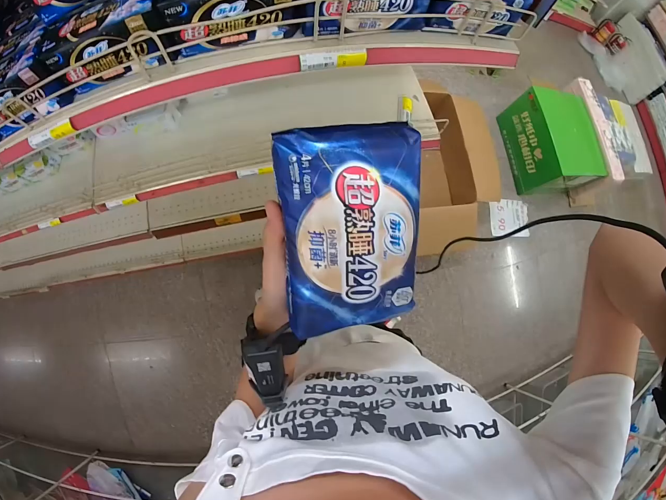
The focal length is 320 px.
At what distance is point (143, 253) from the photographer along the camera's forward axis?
112.9 centimetres

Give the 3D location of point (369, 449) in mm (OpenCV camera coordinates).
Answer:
(33, 160, 223)

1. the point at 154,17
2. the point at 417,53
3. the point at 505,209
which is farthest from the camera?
the point at 505,209

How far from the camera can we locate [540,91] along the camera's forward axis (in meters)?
1.279

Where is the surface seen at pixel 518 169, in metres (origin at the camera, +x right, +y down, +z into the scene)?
(1.057, -0.429, 1.561)

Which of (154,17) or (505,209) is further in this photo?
(505,209)

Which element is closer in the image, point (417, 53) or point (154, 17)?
point (154, 17)

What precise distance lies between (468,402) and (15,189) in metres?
0.974

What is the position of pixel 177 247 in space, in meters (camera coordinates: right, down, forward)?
(-0.614, -0.004, 1.172)

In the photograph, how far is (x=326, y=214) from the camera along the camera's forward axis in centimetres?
19.5

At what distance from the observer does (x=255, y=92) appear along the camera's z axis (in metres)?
0.609

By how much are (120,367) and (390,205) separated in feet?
5.209

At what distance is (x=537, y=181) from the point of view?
1.482 meters

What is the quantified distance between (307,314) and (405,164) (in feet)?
0.412

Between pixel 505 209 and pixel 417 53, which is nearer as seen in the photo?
pixel 417 53

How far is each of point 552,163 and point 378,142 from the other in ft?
5.388

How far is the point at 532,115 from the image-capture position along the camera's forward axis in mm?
1357

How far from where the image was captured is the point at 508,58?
0.358 meters

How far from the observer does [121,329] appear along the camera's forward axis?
1.258m

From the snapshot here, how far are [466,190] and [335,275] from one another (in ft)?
4.350

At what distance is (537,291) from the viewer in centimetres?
166.9

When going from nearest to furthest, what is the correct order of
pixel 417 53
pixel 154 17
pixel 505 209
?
pixel 154 17
pixel 417 53
pixel 505 209

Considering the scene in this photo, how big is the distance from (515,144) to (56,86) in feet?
6.346
